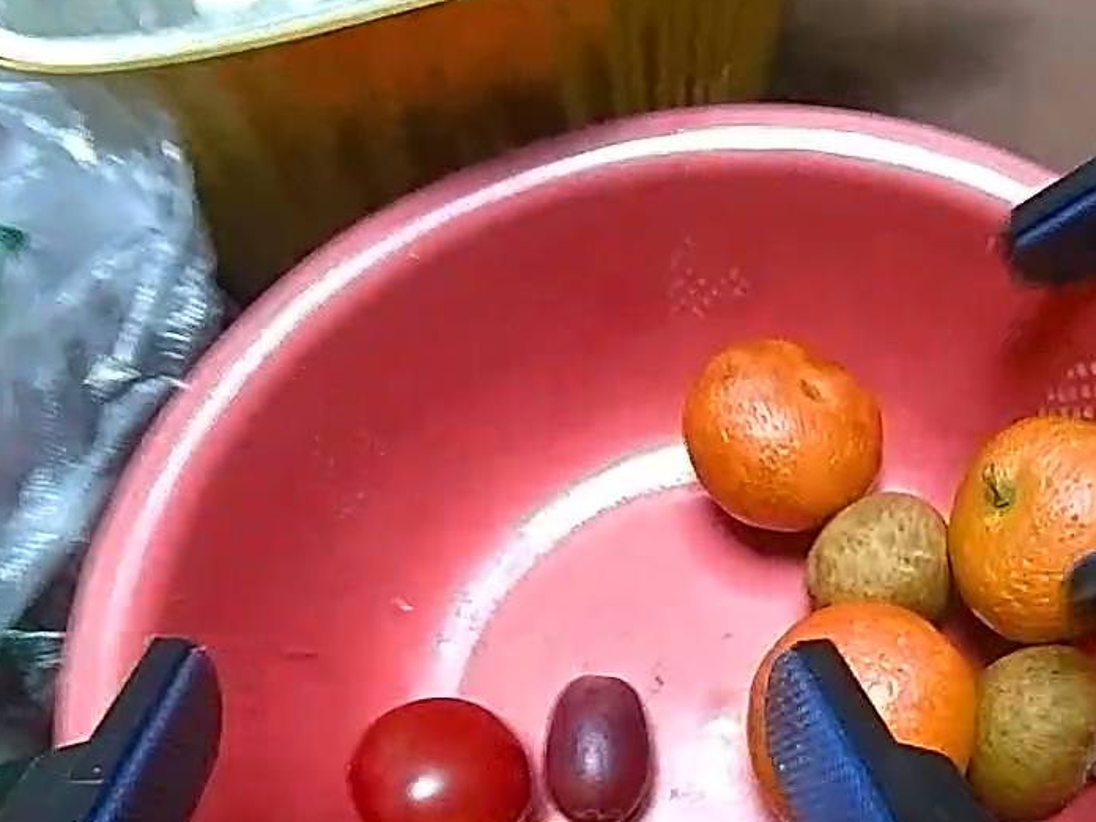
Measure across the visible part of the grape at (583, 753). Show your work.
Physical size ≈ 1.8 cm
Edge pixels: (544, 753), (651, 753)
Size in pixels = 651 - 544 = 107 px
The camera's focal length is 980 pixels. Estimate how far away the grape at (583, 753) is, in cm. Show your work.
Distance = focal length × physical size / size in pixels = 980 × 1.8 / 107 = 16.5 cm
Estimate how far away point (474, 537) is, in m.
0.193
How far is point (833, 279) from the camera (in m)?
0.178
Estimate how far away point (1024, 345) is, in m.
0.156
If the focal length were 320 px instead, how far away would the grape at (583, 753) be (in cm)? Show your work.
Distance = focal length × physical size / size in pixels = 320 × 1.8 / 107 = 5.4 cm
